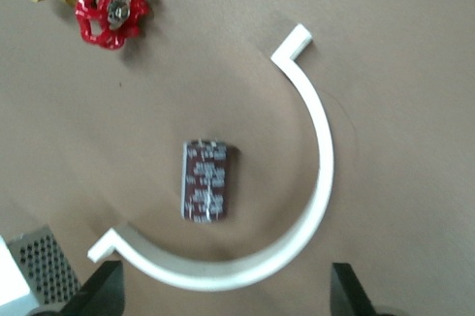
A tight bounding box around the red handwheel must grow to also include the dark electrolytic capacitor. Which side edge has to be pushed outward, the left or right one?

right

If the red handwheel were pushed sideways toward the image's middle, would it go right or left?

right

